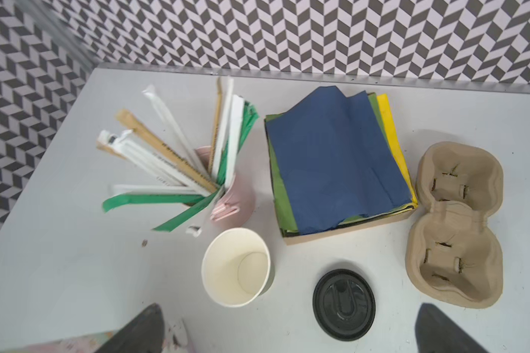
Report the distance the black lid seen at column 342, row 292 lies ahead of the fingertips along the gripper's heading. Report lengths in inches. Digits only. 7.3
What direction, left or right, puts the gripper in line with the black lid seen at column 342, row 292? right
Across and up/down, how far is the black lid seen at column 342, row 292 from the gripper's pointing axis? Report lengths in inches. 3.7 right and 8.2 down
